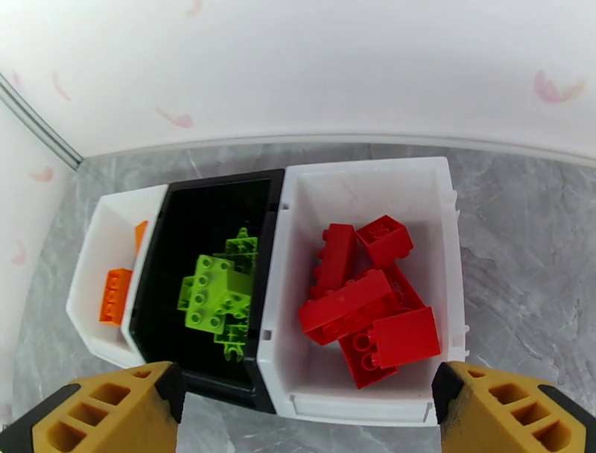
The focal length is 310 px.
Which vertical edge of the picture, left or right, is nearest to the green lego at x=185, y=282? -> left
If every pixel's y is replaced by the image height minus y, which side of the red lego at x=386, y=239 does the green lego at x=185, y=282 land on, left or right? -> left
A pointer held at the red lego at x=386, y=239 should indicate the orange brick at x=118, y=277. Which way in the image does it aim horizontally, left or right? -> left
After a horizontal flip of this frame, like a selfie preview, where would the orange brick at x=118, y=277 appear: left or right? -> right
